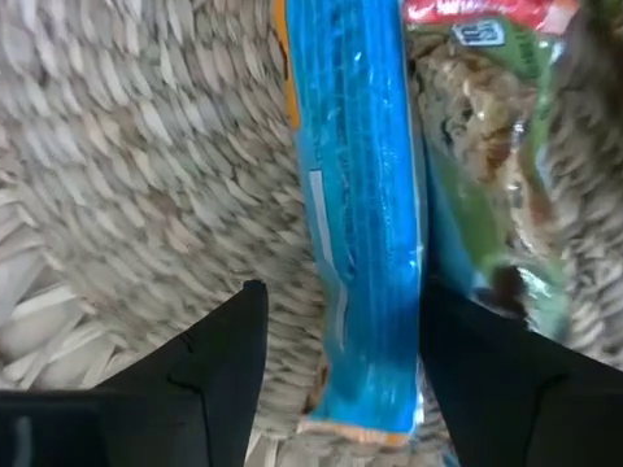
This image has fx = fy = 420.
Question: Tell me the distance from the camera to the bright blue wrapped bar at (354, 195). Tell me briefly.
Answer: Maybe 9.2 cm.

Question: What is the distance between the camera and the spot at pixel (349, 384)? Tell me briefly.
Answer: 10.1 cm from the camera.

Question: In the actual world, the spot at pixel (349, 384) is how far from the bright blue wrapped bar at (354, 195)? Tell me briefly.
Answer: Estimated: 4.5 cm.

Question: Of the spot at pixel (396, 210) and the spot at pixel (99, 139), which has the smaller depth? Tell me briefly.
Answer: The spot at pixel (396, 210).

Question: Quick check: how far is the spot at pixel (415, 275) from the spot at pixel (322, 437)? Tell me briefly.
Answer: My estimate is 6.6 cm.

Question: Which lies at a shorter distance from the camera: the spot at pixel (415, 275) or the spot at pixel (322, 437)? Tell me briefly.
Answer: The spot at pixel (415, 275) is closest.

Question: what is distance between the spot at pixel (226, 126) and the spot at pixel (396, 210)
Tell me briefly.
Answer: Around 5.3 cm, point to point.

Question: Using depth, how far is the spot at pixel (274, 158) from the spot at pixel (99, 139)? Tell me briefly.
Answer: approx 4.9 cm

